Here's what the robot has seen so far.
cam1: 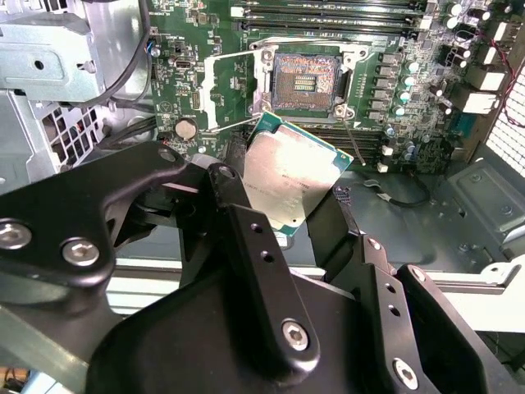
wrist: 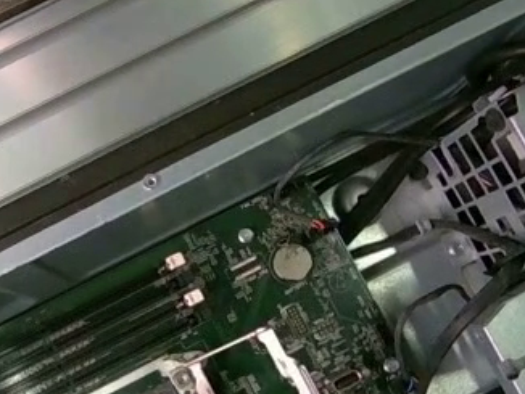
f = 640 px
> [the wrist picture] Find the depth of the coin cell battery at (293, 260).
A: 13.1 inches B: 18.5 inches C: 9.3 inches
A
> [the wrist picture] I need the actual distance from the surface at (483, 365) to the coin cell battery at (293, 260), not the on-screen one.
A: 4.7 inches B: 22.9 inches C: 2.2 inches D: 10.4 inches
A
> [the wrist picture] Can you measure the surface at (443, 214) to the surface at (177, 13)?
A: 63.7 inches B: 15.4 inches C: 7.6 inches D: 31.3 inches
C
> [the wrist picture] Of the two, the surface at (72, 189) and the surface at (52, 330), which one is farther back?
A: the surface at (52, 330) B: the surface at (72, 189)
A
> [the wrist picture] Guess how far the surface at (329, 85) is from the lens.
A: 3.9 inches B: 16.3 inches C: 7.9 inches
C
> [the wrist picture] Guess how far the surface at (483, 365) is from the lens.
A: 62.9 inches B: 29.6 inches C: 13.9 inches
C
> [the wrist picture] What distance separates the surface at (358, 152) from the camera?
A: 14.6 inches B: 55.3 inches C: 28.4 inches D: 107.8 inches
A
